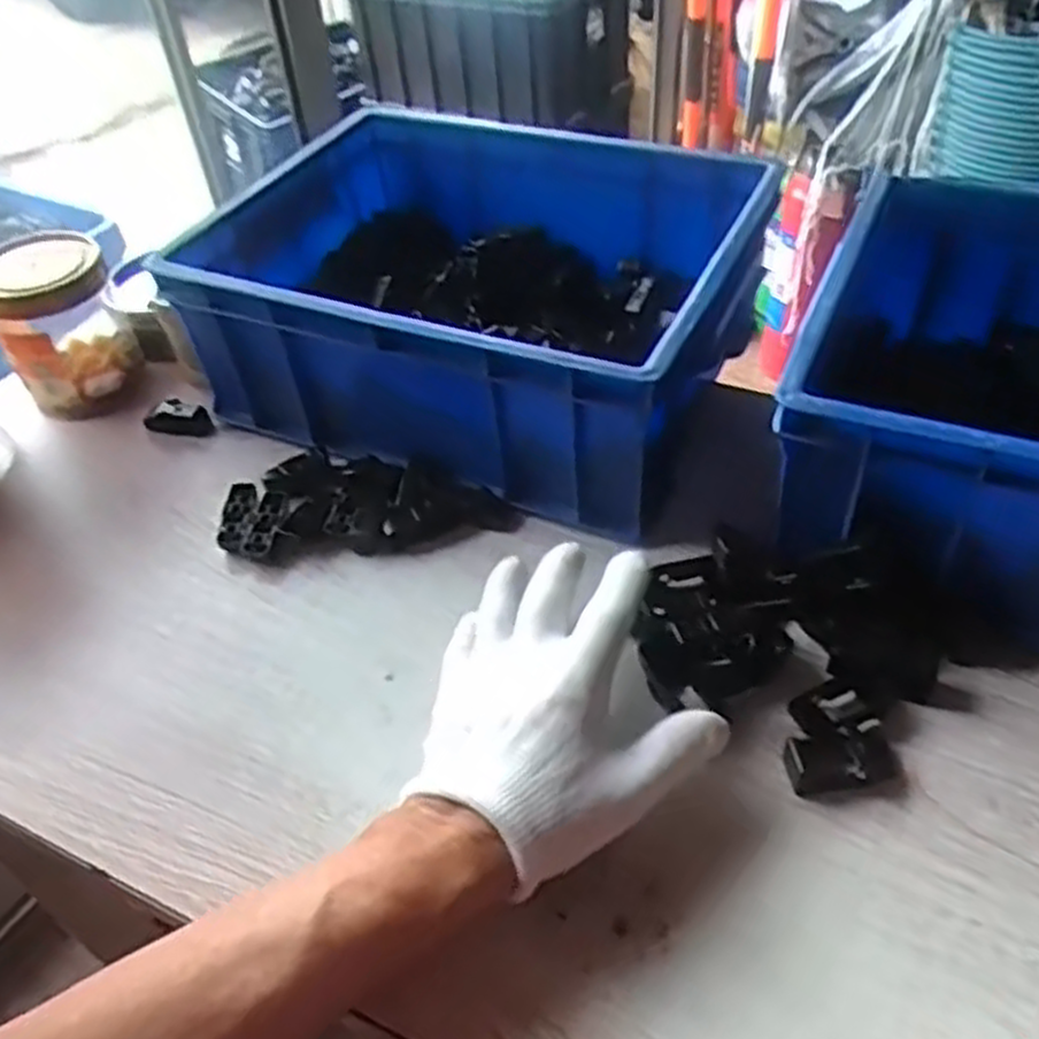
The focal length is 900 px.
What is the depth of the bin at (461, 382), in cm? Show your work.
Opposite edges: (156, 254), (703, 391)
True size ≈ 39.1 cm
Apparent size = √((703 − 156)² + (391 − 254)²) = 564 px
Depth = focal length × true size / apparent size = 900 × 39.1 / 564 = 62.4 cm
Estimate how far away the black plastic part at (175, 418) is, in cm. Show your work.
Opposite edges: (144, 418), (216, 428)
True size ≈ 5.2 cm
Apparent size = √((216 − 144)² + (428 − 418)²) = 73 px
Depth = focal length × true size / apparent size = 900 × 5.2 / 73 = 64.1 cm
